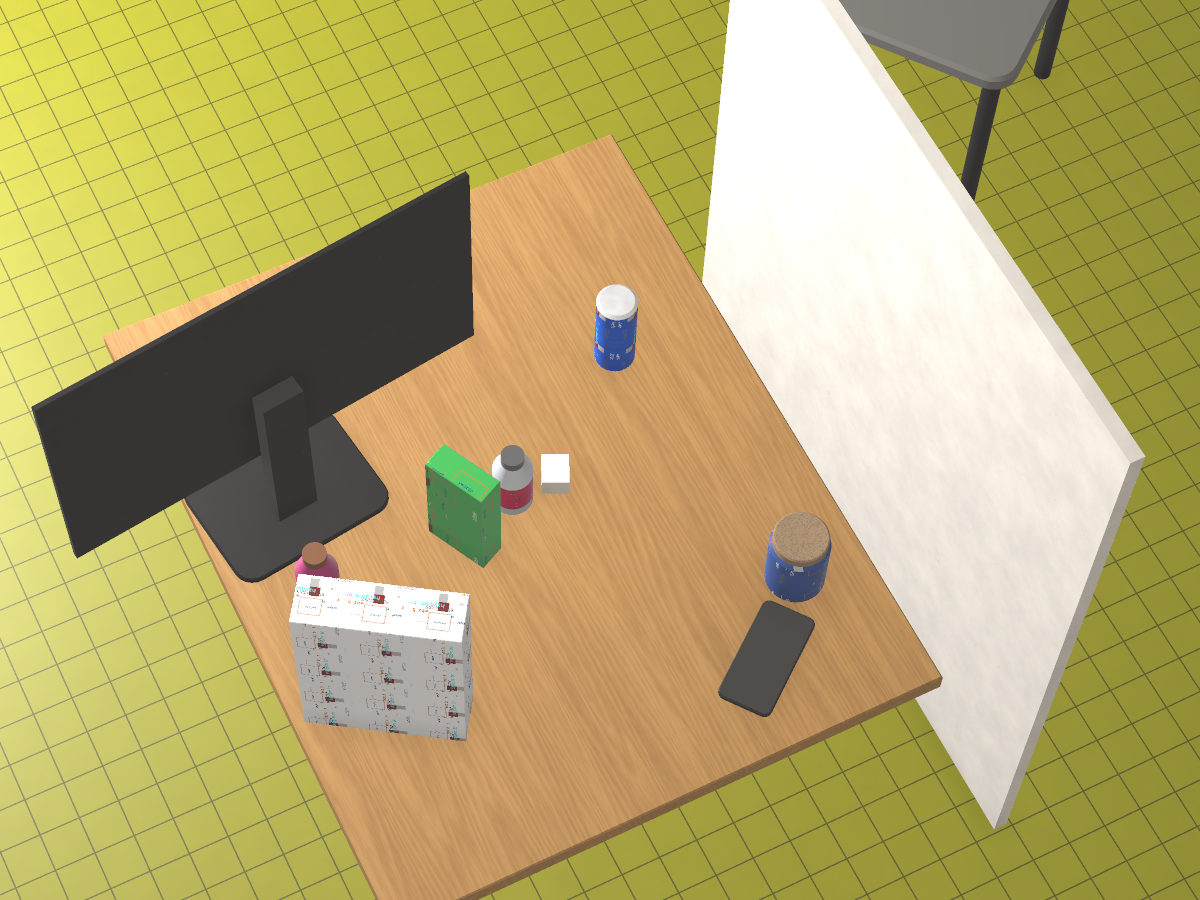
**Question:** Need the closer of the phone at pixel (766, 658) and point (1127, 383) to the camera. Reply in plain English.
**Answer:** the phone at pixel (766, 658)

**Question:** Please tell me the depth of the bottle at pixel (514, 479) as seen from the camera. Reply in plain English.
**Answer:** 3.61 m from the camera.

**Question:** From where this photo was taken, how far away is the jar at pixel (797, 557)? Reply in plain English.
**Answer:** I'd say 3.54 m.

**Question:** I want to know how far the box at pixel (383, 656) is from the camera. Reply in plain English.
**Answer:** 3.34 m, roughly.

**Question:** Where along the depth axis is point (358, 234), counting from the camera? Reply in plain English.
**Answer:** 3.30 m, roughly.

